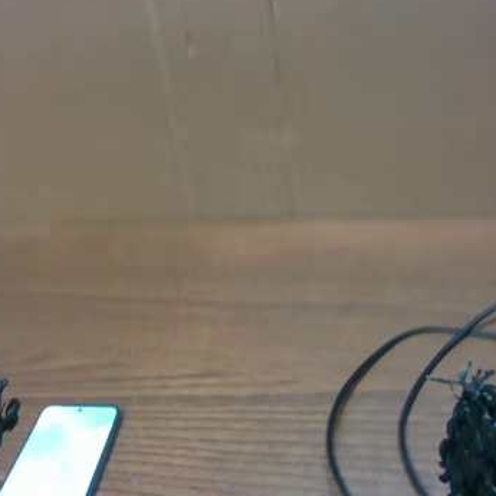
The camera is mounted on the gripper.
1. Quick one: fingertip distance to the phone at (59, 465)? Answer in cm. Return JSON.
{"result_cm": 33.3}
